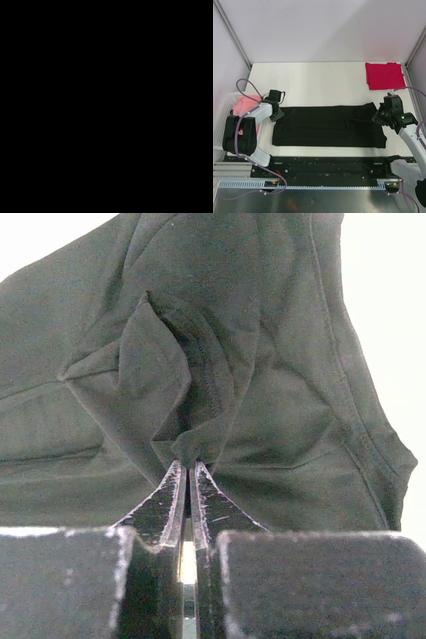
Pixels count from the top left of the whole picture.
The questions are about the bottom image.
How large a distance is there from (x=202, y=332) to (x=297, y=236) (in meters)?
0.08

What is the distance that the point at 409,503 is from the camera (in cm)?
25.2

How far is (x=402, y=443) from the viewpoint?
240 millimetres

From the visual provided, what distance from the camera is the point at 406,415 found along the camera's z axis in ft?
0.78

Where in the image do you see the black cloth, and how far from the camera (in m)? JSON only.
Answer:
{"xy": [10, 409], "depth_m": 0.334}

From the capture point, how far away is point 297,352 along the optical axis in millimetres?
240

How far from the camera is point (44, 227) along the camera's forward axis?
10.91 inches

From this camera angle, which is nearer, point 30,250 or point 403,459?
point 403,459

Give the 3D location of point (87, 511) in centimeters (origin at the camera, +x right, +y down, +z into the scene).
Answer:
(-12.6, 8.5, 34.0)

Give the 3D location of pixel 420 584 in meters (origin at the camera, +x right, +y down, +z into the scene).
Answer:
(0.019, 0.014, 0.033)

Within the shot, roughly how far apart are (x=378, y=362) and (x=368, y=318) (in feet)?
0.09

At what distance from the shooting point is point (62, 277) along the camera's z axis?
27.5 cm

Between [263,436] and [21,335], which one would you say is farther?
[21,335]

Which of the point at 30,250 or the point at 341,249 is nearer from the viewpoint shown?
the point at 341,249

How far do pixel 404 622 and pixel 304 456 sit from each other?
8.61 inches

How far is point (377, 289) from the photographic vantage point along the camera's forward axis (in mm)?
223

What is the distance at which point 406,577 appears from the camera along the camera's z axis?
0.03 m

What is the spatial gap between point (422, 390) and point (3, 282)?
34.8 centimetres
